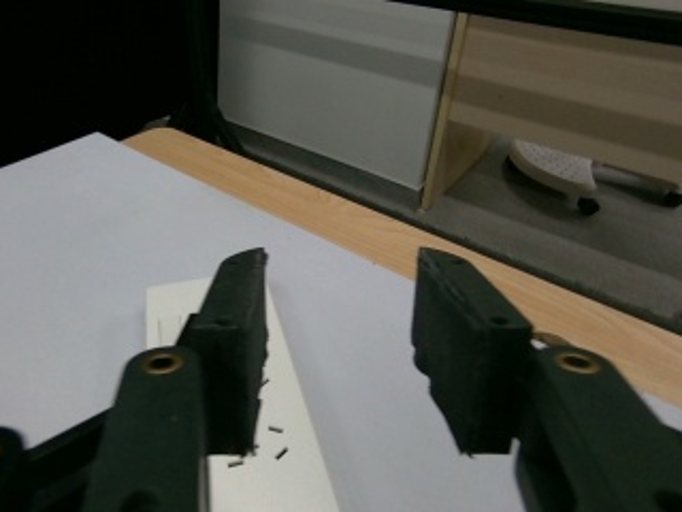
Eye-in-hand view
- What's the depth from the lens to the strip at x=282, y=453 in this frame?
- about 9 inches
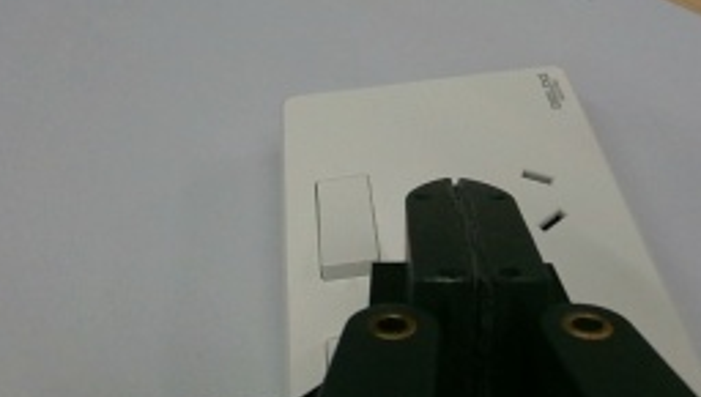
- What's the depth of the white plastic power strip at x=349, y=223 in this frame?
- about 6 inches
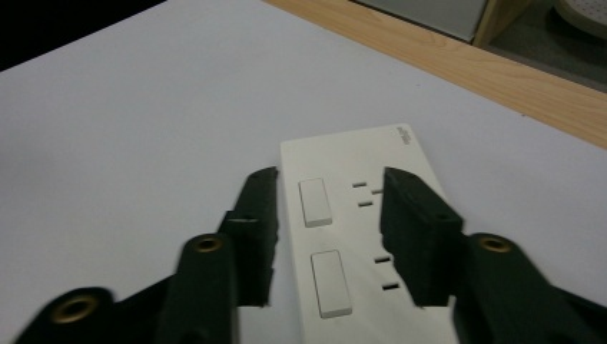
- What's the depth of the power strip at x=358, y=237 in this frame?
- about 6 inches
